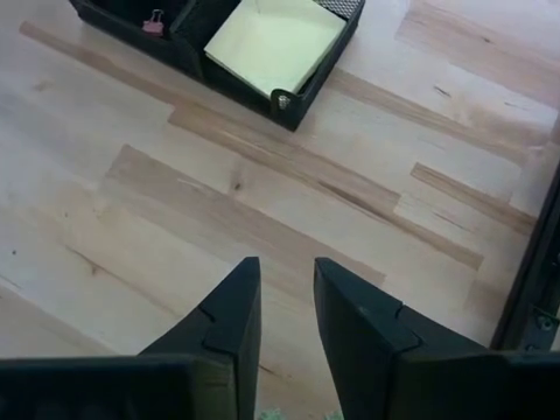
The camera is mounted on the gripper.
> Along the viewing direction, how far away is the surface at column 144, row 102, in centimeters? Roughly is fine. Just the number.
30
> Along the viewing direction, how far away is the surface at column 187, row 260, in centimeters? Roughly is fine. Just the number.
27
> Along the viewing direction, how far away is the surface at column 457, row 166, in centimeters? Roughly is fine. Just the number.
29
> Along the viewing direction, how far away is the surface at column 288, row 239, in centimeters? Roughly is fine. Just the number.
28
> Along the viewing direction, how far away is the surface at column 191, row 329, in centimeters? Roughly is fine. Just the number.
6
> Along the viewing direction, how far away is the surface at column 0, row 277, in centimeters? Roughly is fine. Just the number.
27
